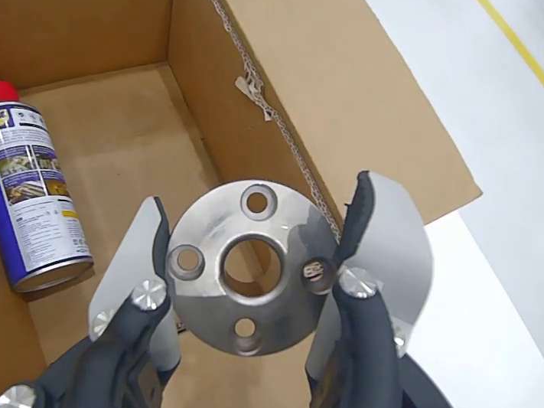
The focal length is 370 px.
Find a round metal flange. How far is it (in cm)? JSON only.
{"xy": [238, 212], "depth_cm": 12.1}
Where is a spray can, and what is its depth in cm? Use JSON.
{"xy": [44, 249], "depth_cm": 28.3}
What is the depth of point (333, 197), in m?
0.250
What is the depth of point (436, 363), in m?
0.403
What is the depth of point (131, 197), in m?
0.378
